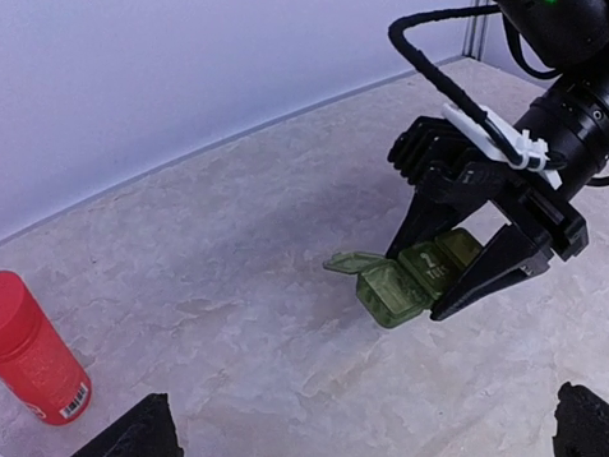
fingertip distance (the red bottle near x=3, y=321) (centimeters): 21.4
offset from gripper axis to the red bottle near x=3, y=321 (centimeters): 19.4 left, then 5.4 down
